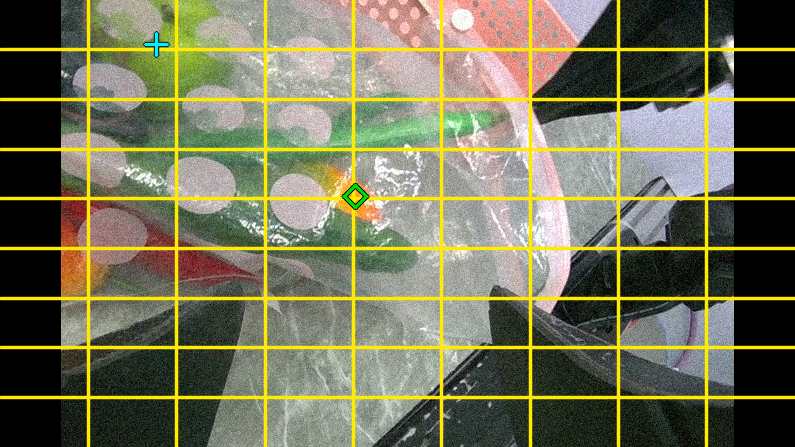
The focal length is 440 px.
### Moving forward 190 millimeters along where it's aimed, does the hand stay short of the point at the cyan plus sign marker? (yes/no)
No

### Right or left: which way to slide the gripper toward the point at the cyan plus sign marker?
left

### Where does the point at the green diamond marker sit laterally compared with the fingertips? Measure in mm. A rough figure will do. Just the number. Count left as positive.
+9

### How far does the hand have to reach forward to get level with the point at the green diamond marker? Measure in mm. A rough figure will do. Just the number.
79

